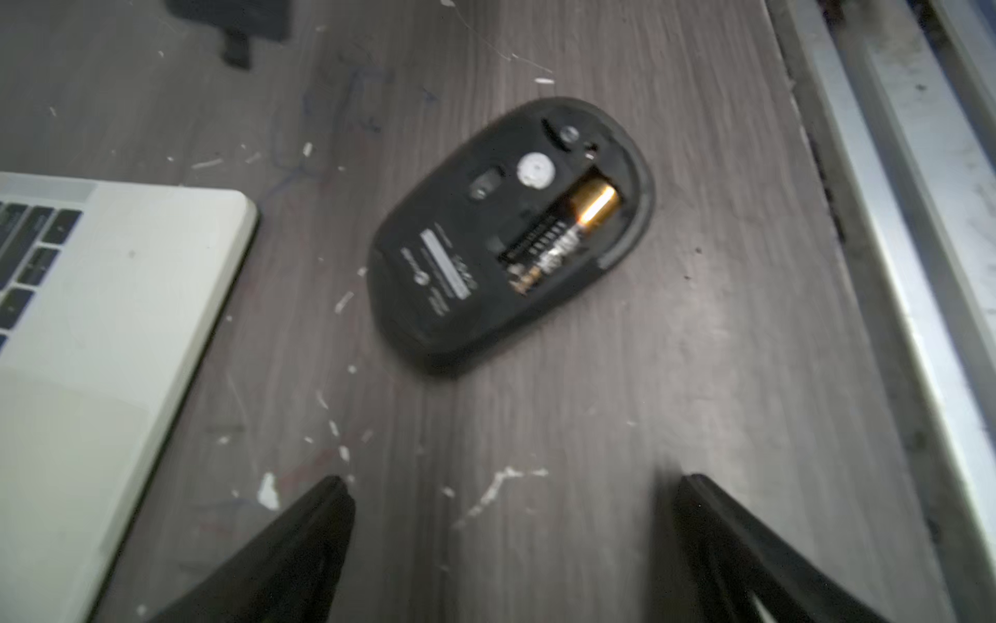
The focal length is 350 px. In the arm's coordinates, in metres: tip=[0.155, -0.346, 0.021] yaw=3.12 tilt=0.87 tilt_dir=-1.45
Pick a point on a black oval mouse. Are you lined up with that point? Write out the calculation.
Black oval mouse: at (527, 215)
Spot straight below the gripper: (514, 492)
Error right in the image ≈ 0.009 m
Error up in the image ≈ 0.073 m
Image right, in the arm's axes = (cos(yaw), sin(yaw)) = (cos(3.12), sin(3.12)) = (-1.000, 0.022)
Image up, in the arm's axes = (-sin(yaw), cos(yaw)) = (-0.022, -1.000)
Move = error right × image right + error up × image up = 0.009 × (-1.000, 0.022) + 0.073 × (-0.022, -1.000) = (-0.011, -0.073) m
New position = tip + move = (0.155, -0.346) + (-0.011, -0.073) = (0.144, -0.419) m
Length of the move = √((-0.011)² + (-0.073)²) = 0.074 m
Lined up (within 0.02 m)? 0.074 ≥ 0.02, so no
